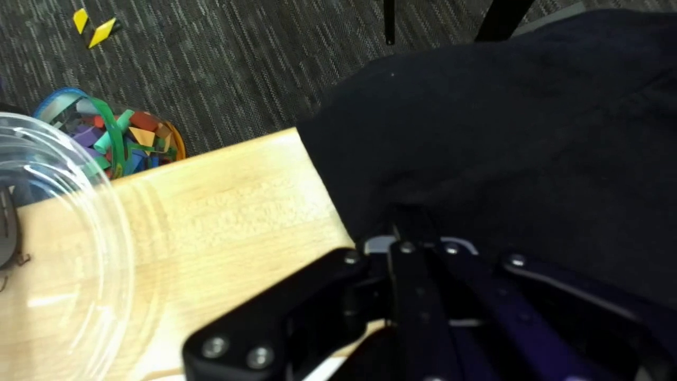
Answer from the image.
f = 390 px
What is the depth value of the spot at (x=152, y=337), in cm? 22.6cm from the camera.
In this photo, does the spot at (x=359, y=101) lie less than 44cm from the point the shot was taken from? Yes
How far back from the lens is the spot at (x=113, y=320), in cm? I'd estimate 22.6cm.
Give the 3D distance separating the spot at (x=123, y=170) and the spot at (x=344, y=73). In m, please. Approximately 0.705m.
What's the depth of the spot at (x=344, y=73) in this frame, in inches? Roughly 47.8in.
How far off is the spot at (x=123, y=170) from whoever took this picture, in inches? Roughly 43.0in from the viewpoint.
